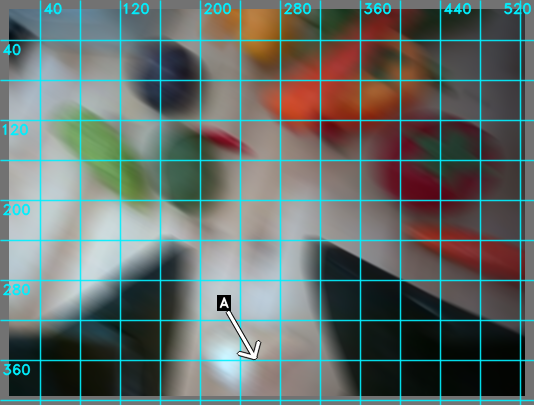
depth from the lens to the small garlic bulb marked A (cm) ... 24.1
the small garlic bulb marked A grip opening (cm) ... 3.1
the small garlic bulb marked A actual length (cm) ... 6.3
